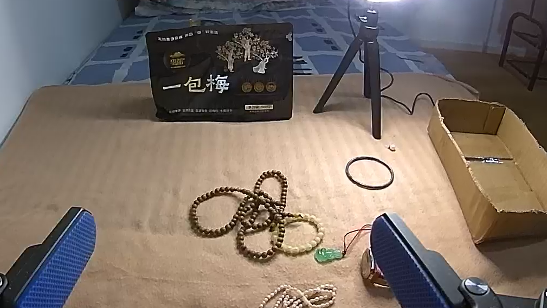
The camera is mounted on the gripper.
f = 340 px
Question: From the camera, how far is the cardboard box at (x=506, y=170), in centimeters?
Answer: Roughly 39.8 cm from the viewpoint.

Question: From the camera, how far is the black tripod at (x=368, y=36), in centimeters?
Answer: Roughly 49.3 cm from the viewpoint.

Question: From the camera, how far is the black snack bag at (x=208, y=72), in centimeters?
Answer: Roughly 55.2 cm from the viewpoint.

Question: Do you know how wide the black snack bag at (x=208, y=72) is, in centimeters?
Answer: Close to 16.0 cm.

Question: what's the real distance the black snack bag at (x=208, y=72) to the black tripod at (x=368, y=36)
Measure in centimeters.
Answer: It's about 27.0 cm.

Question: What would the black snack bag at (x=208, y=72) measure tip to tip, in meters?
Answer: Maybe 0.236 m.

